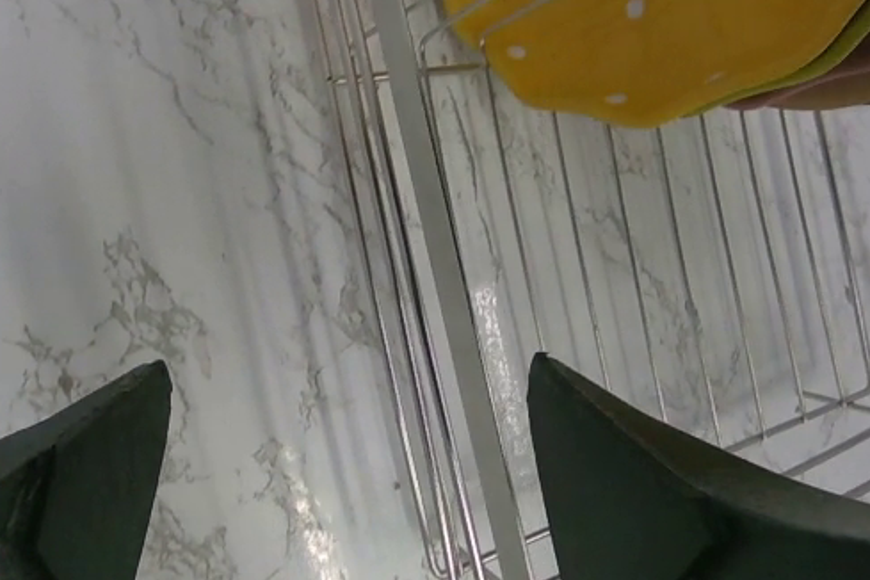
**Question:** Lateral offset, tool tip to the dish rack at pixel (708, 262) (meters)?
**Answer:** Right by 0.188 meters

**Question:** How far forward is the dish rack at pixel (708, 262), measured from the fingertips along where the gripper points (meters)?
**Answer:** 0.162 meters

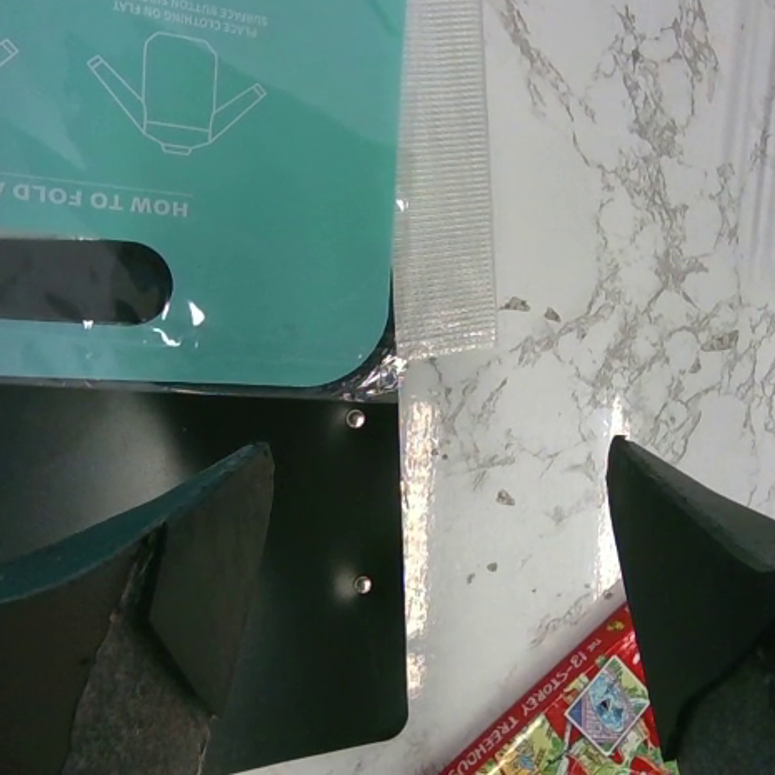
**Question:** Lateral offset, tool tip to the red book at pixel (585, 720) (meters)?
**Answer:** Right by 0.071 meters

